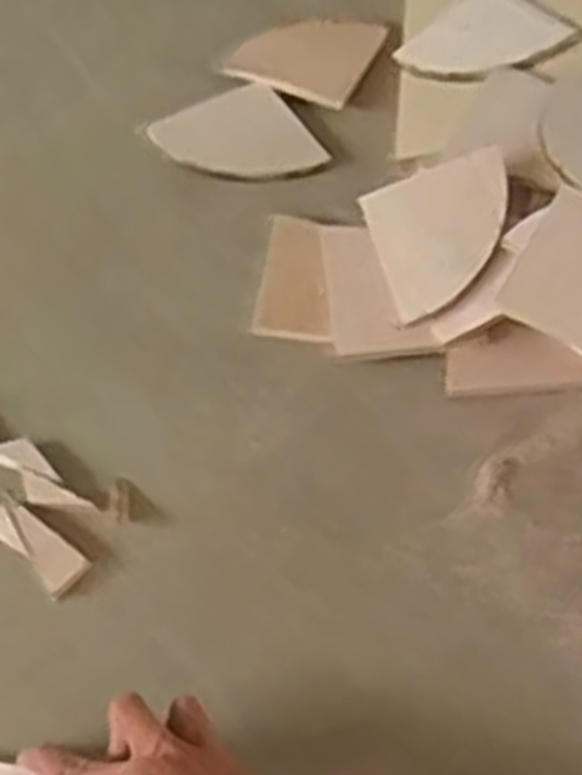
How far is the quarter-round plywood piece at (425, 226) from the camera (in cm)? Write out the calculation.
Opposite edges: (367, 233), (509, 184)
True size ≈ 9.9 cm
Size in pixels = sqrt((509 - 367)^2 + (233 - 184)^2) = 150 px
Focal length ≈ 1160 px
Distance from the camera = focal length * true size / size in pixels = 1160 * 9.9 / 150 = 76.6 cm
